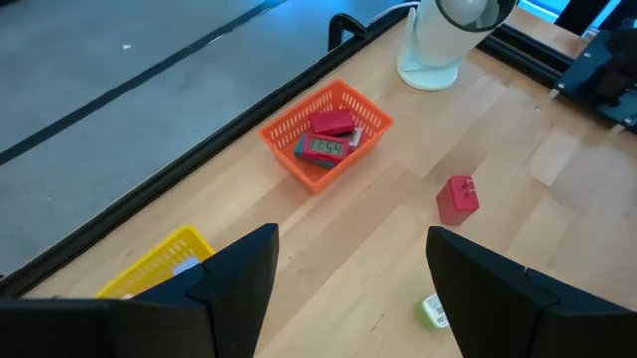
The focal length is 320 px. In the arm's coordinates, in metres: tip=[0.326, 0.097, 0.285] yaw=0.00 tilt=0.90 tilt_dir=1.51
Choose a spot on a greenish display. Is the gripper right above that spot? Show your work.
Greenish display: pixel (325, 149)
Going straight down, the gripper lands at: (314, 337)
Gap right in the picture ≈ 0.012 m
Gap up in the picture ≈ 0.230 m
Picture right, in the arm's axes = (cos(yaw), sin(yaw)) = (cos(0.00), sin(0.00)) = (1.000, 0.000)
Picture up, in the arm's axes = (-sin(yaw), cos(yaw)) = (0.000, 1.000)
Move = gap right × picture right + gap up × picture up = 0.012 × (1.000, 0.000) + 0.230 × (0.000, 1.000) = (0.012, 0.230) m
New position = tip + move = (0.326, 0.097) + (0.012, 0.230) = (0.338, 0.327) m
Distance to move = √(0.012² + 0.230²) = 0.230 m
Lined up (within 0.02 m)? 0.230 ≥ 0.02, so no
